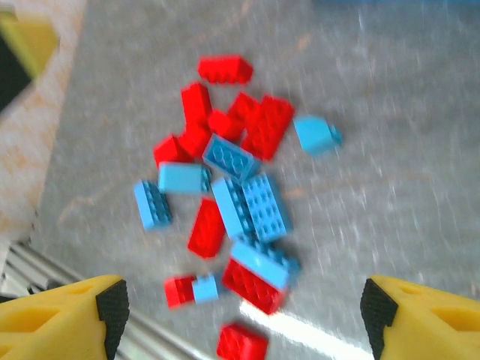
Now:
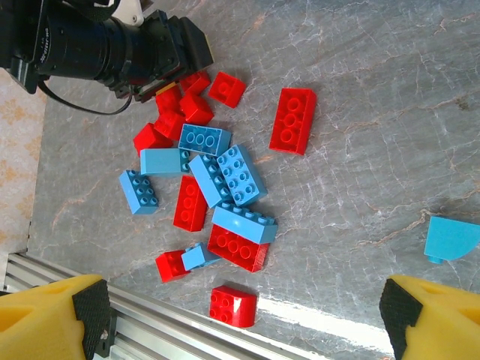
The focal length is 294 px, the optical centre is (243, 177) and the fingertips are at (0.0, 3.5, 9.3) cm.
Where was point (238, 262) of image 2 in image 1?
[254, 300]
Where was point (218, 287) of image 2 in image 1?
[228, 324]
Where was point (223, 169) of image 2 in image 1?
[248, 197]
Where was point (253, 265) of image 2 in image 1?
[269, 307]
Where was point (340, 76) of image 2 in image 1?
[390, 115]
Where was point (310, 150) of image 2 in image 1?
[347, 191]
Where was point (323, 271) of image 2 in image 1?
[348, 328]
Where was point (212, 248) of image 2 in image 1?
[227, 281]
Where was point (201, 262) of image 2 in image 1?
[213, 294]
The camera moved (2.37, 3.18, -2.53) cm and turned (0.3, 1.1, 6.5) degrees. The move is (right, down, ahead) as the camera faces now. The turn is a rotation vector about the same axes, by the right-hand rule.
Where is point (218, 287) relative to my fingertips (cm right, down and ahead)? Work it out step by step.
In image 1: (228, 324)
Lens distortion: small
With the camera's turn undone = (228, 324) rotated by (-0.3, -1.1, -6.5) degrees = (239, 327)
Disparity in y = 327 - 287 = 40 px
Pixels from centre = 327 - 177 = 150 px
Depth = (focal length × move down - pixels from centre × move ahead) / disparity = (294 × 3.18 - 150 × (-2.53)) / 40 = (934.92 - (-379.5)) / 40 = 1314.42 / 40 = 32.9 cm
Right of the camera = (x - centre x) × depth / focal length = (218 - 243) × 32.9 / 294 = -2.8 cm
Down from the camera = (y - centre y) × depth / focal length = (287 - 177) × 32.9 / 294 = 12.3 cm
Offset = (right, down, depth) - fingertips = (-2.8, 12.3, 32.9) - (0.0, 3.5, 9.3) = (-2.8, 8.8, 23.6) cm
Between the fingers? no
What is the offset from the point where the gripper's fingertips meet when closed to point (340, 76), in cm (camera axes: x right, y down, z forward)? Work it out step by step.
In image 1: (390, 115)
Lens distortion: small
With the camera's turn undone = (390, 115) rotated by (-0.3, -1.1, -6.5) degrees = (375, 101)
Disparity in x = 375 - 340 = 35 px
Pixels from centre = 375 - 243 = 132 px
Depth = (focal length × move right - pixels from centre × move ahead) / disparity = (294 × 2.37 - 132 × (-2.53)) / 35 = (696.78 - (-333.96)) / 35 = 1030.74 / 35 = 29.4 cm
Right of the camera = (x - centre x) × depth / focal length = (340 - 243) × 29.4 / 294 = 9.7 cm
Down from the camera = (y - centre y) × depth / focal length = (76 - 177) × 29.4 / 294 = -10.1 cm
Offset = (right, down, depth) - fingertips = (9.7, -10.1, 29.4) - (0.0, 3.5, 9.3) = (9.7, -13.6, 20.1) cm
Between the fingers? no
